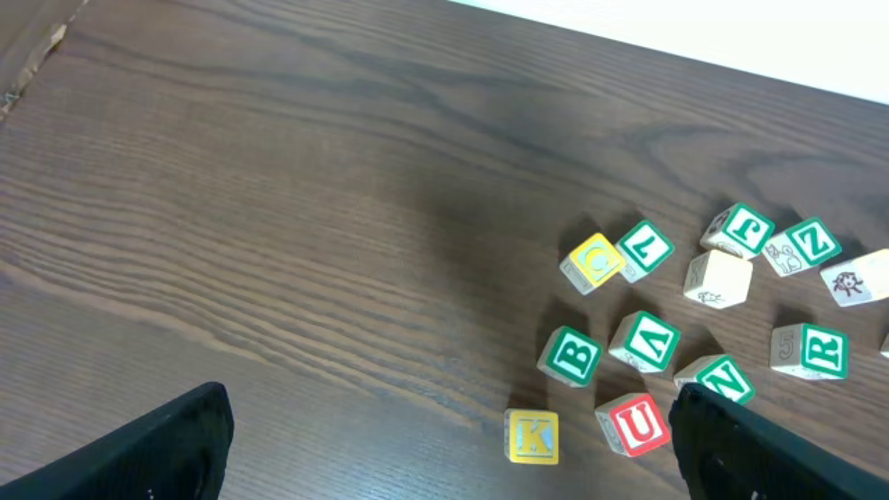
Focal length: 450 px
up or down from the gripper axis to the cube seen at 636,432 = down
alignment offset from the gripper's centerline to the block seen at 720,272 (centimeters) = right 19 / down 8
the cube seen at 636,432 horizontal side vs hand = right
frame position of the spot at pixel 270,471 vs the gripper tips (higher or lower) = lower
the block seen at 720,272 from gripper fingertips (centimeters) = 28
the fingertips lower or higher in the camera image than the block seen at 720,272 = lower
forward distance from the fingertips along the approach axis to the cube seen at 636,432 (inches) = 5
